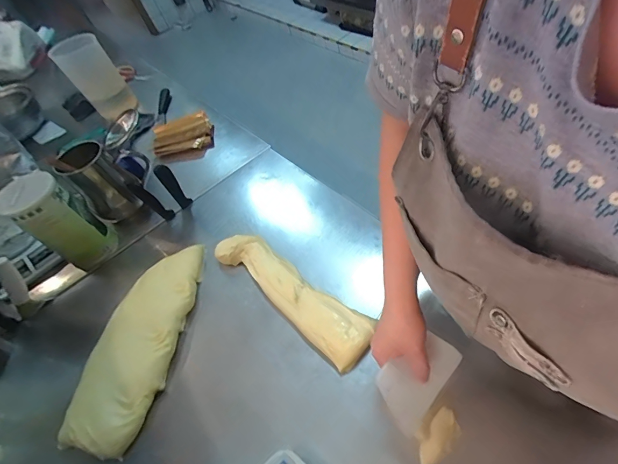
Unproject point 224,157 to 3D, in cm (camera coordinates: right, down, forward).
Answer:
(-20.4, -18.4, 92.8)

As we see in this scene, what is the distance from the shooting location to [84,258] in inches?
31.23

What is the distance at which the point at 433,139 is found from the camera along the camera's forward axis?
256 millimetres

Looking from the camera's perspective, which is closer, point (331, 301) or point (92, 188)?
point (331, 301)

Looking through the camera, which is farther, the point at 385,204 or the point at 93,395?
the point at 93,395

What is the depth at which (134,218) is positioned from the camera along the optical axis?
84.5 cm

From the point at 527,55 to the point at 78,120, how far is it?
102.4 cm

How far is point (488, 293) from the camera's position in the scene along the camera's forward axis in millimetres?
260

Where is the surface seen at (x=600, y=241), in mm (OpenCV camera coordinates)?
(162, 5, 184)

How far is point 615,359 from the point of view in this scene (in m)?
0.194

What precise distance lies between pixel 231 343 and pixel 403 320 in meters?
0.314

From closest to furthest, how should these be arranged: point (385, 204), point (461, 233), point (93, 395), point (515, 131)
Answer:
point (515, 131), point (461, 233), point (385, 204), point (93, 395)

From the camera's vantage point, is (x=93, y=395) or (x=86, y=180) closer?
(x=93, y=395)

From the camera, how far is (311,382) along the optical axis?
0.572 meters

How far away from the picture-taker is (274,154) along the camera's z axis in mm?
915

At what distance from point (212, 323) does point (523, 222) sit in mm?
563

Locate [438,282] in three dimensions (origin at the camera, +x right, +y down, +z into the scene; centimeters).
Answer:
(11.9, 4.6, 32.1)

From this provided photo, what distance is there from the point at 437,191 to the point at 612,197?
11.3cm

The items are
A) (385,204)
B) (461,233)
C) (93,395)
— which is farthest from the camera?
(93,395)

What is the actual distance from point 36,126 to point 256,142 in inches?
18.85

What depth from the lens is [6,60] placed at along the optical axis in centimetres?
76.7

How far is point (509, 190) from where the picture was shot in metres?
0.235

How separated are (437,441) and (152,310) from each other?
513 millimetres
